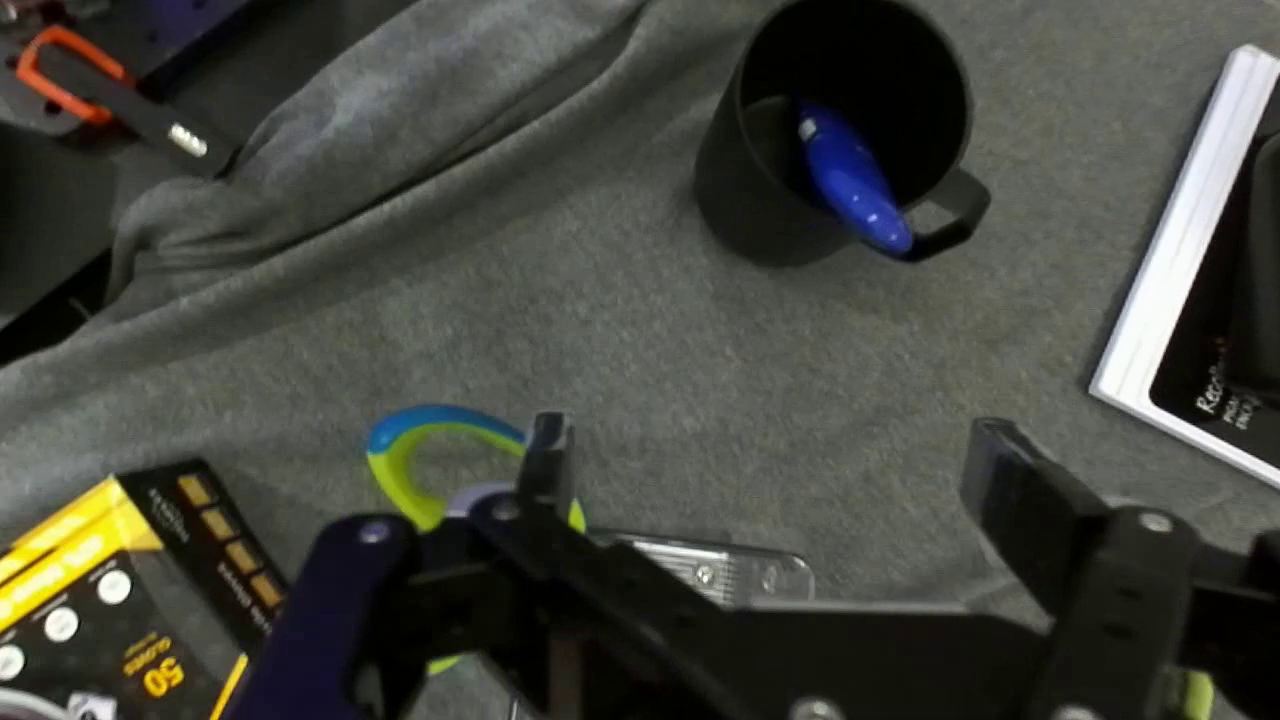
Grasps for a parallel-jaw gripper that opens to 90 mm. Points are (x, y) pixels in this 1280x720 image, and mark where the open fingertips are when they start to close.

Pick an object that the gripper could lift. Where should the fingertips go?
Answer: [[349, 374], [504, 478]]

